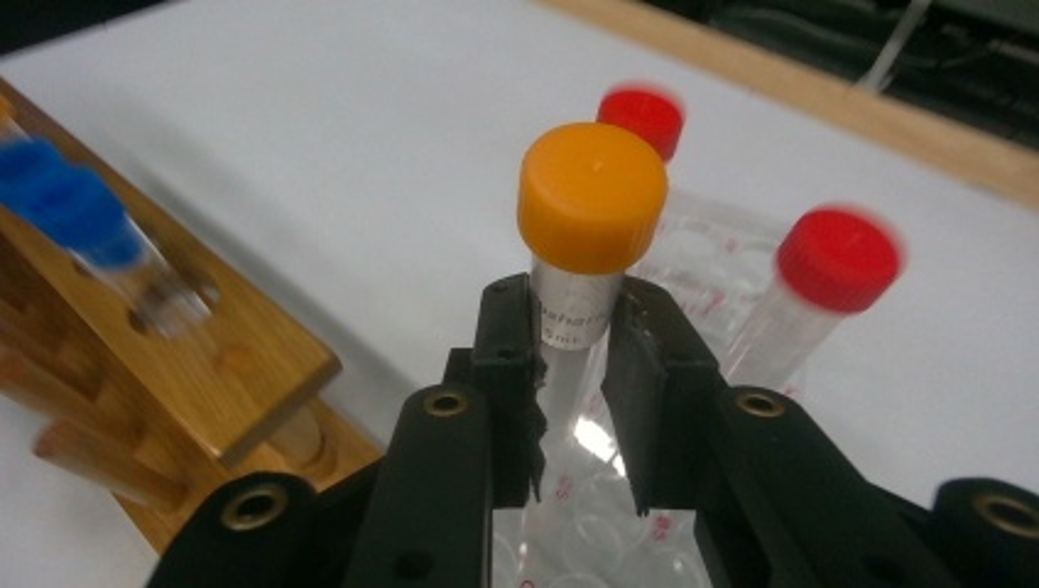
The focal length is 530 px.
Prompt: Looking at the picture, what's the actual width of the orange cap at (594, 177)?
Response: About 0.016 meters

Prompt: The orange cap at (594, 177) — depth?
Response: About 0.059 meters

